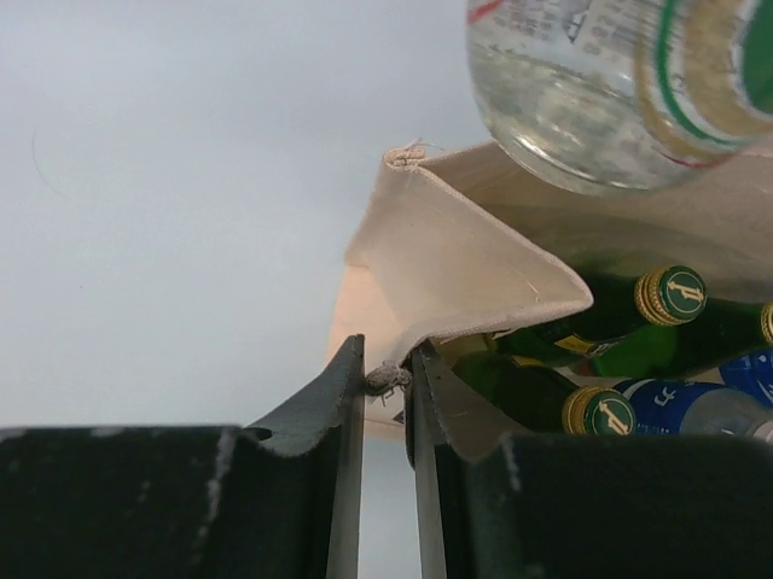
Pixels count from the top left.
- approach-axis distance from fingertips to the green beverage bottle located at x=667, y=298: 48 millimetres
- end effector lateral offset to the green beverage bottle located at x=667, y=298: right 124 millimetres
